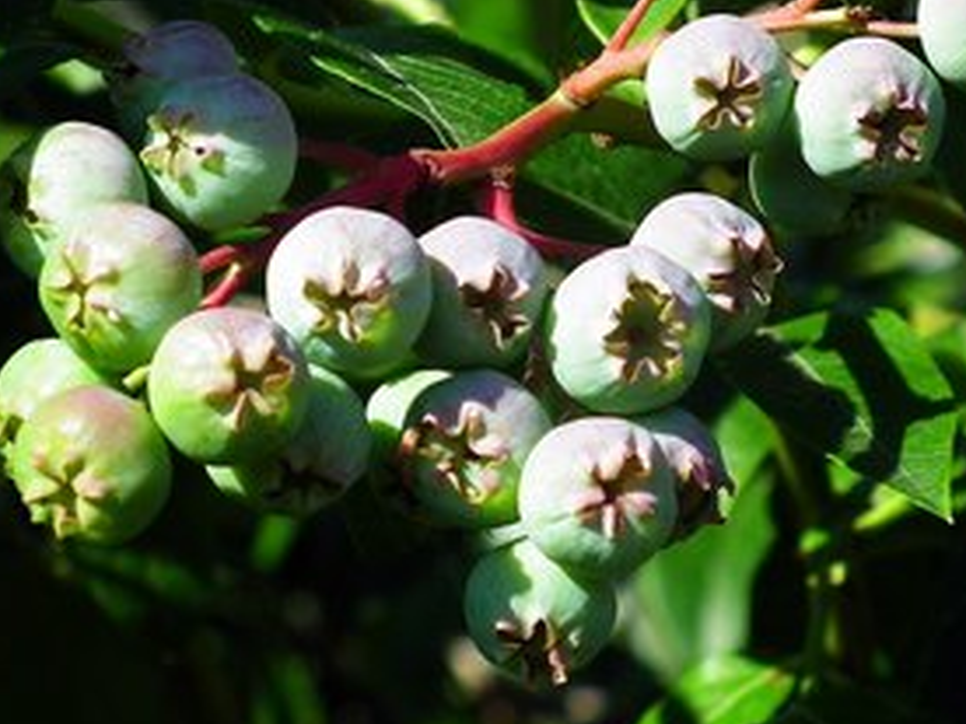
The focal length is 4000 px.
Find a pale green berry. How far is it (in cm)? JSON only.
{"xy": [120, 285], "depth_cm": 27.1}
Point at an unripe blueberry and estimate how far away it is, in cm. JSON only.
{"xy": [351, 288], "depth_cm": 26.9}
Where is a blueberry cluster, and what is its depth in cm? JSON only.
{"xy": [481, 299], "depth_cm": 27.7}
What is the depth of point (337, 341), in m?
0.27
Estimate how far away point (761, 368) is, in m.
0.31
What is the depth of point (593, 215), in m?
0.33
